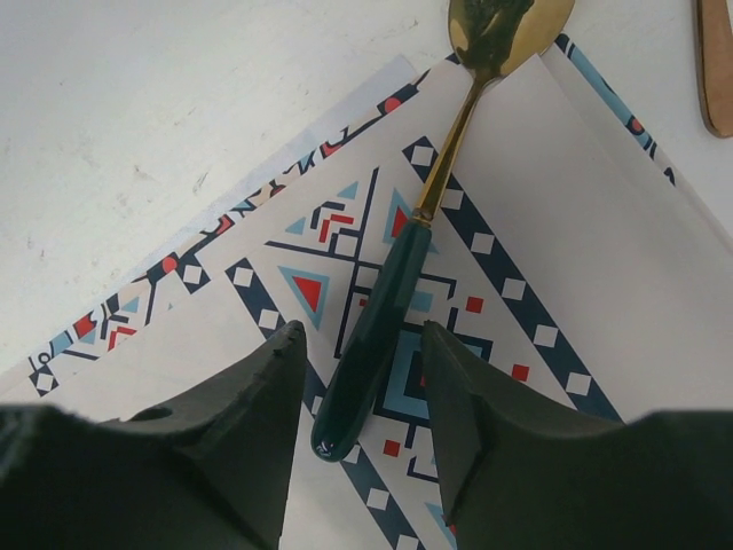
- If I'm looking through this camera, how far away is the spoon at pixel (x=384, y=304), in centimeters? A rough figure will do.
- In this image, the depth of the spoon at pixel (x=384, y=304) is roughly 15 cm.
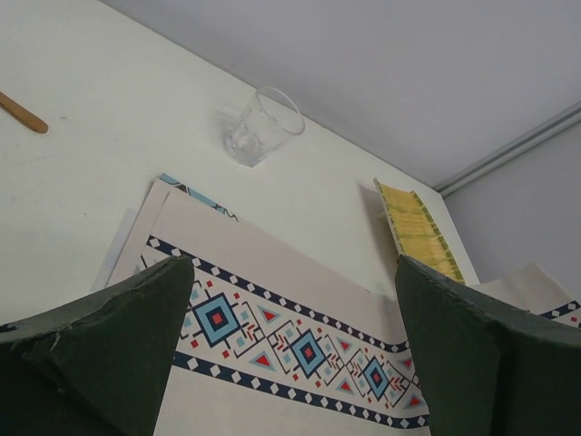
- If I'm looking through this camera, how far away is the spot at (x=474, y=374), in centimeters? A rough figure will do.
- In this image, the depth of the spot at (x=474, y=374) is roughly 8 cm.
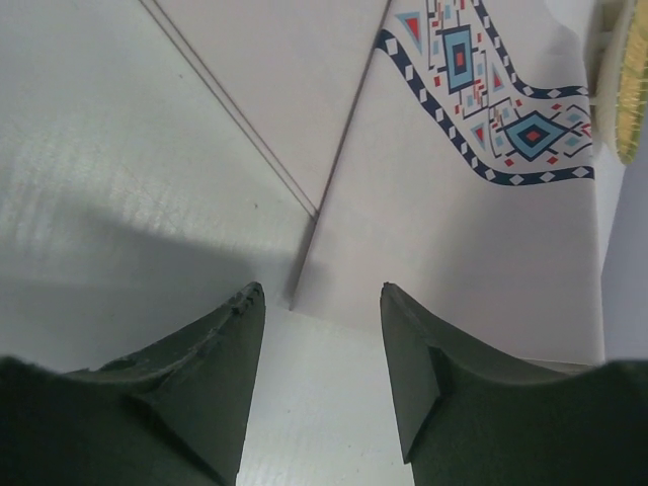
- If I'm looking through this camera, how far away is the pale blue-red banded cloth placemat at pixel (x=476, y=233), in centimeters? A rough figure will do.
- In this image, the depth of the pale blue-red banded cloth placemat at pixel (x=476, y=233) is roughly 26 cm.
